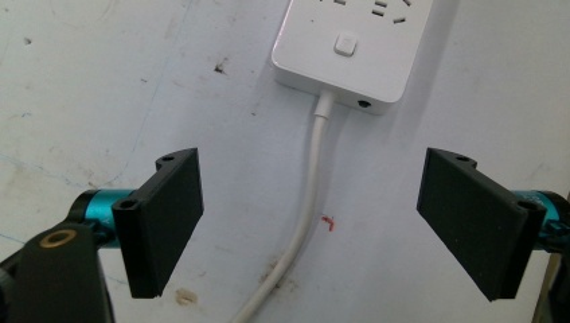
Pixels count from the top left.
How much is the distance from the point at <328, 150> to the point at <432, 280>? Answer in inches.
My estimate is 4.4 in.

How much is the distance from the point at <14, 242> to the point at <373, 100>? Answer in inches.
My estimate is 10.9 in.

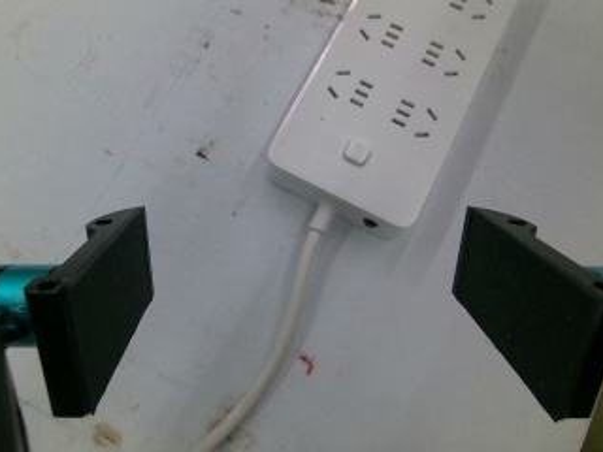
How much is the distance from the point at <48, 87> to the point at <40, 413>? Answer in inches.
My estimate is 7.7 in.

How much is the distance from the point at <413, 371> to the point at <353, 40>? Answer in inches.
My estimate is 7.4 in.

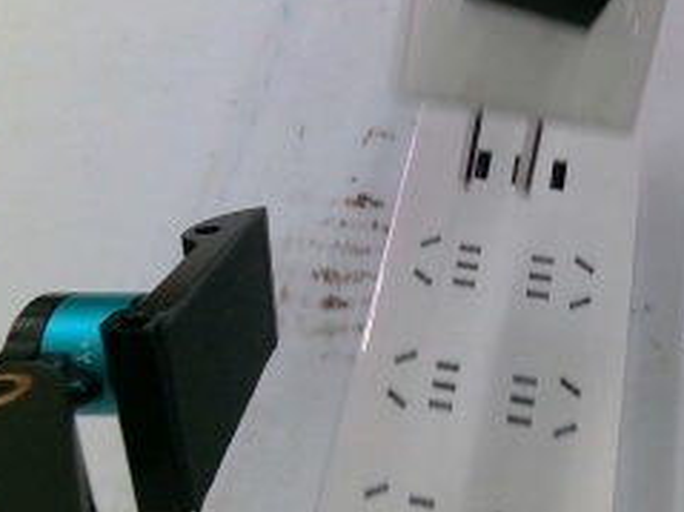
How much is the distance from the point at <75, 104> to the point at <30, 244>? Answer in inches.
My estimate is 2.9 in.

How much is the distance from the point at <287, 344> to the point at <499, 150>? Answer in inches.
My estimate is 4.3 in.

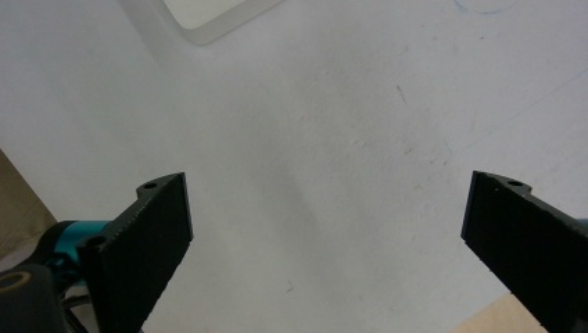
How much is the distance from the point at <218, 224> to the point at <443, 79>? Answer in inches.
My estimate is 7.2 in.

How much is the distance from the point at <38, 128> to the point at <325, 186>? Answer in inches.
My estimate is 7.2 in.

